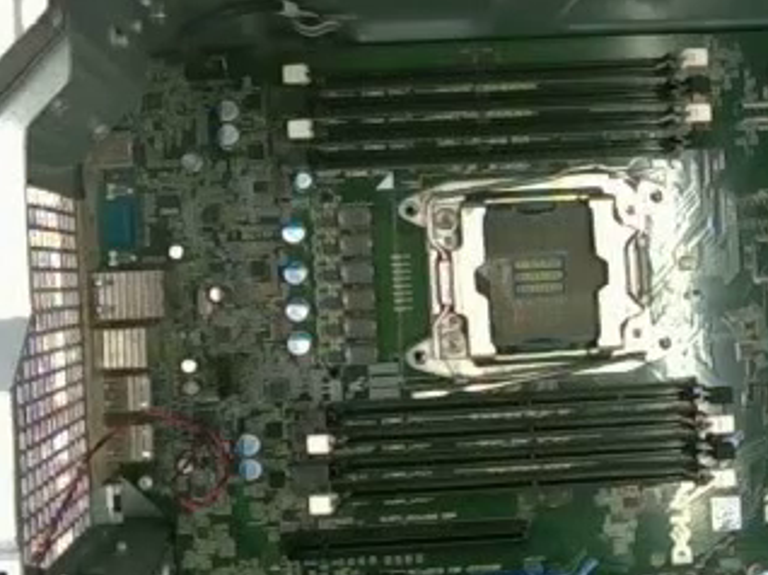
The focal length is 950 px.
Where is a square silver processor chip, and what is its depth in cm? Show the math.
Location: (537, 264)
Edge pixels: (431, 283), (648, 265)
Apparent size = sqrt((648 - 431)^2 + (283 - 265)^2) = 218 px
Real size: about 8.3 cm
Depth = focal length * real size / apparent size = 950 * 8.3 / 218 = 36.2 cm
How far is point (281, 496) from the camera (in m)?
0.36
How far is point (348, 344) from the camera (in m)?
0.36
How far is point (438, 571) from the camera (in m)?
0.35
